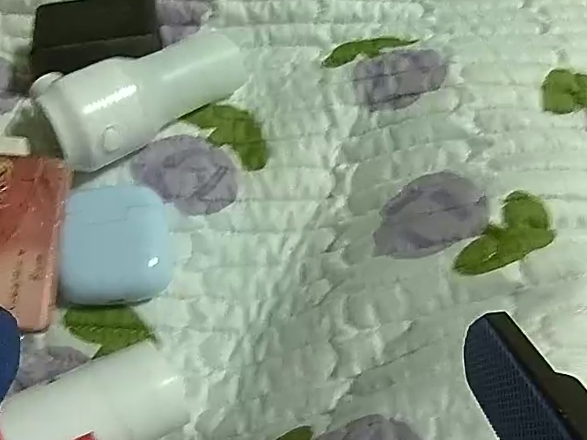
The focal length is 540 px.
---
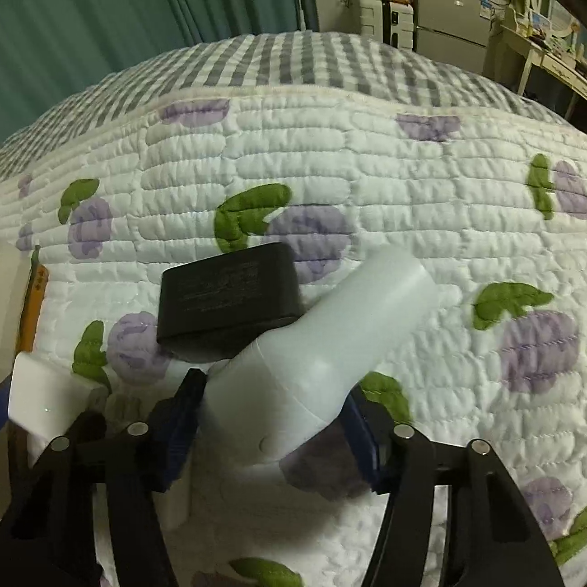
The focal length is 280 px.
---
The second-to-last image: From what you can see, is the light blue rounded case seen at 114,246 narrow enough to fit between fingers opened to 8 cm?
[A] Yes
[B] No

A

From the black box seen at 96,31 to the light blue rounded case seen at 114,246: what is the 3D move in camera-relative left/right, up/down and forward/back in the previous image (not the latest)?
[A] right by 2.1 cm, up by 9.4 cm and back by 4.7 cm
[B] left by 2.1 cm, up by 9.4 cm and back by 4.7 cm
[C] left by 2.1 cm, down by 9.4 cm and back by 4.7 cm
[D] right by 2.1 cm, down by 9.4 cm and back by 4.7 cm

D

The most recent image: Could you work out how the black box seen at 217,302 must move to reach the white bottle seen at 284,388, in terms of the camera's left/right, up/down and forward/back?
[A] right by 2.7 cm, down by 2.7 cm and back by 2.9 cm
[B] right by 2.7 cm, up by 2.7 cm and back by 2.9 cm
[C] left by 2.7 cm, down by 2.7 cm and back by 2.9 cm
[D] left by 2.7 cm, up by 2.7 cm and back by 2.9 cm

A

